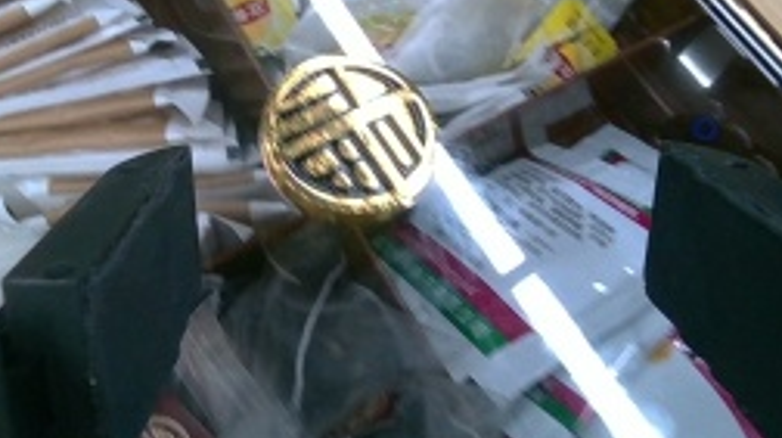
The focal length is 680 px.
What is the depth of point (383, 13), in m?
0.18
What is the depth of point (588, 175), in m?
0.18
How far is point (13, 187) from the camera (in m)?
0.14
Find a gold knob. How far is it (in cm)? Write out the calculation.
Position in the image: (349, 135)
Endpoints: (261, 126), (432, 154)
Span in the image = sqrt((432 - 261)^2 + (154 - 126)^2) = 173 px
Physical span ≈ 3.2 cm
Distance from the camera = focal length * physical span / span in the image = 680 * 3.2 / 173 = 12.6 cm
